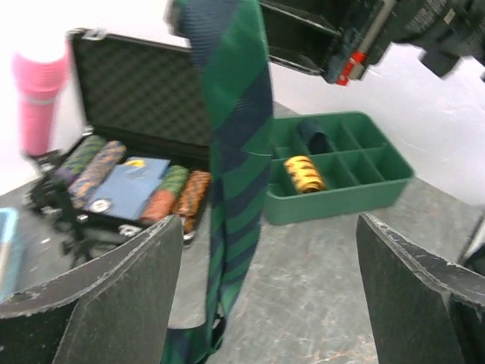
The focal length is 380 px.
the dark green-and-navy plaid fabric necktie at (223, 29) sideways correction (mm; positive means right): -19
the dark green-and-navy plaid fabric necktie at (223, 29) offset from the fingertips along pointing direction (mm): 71
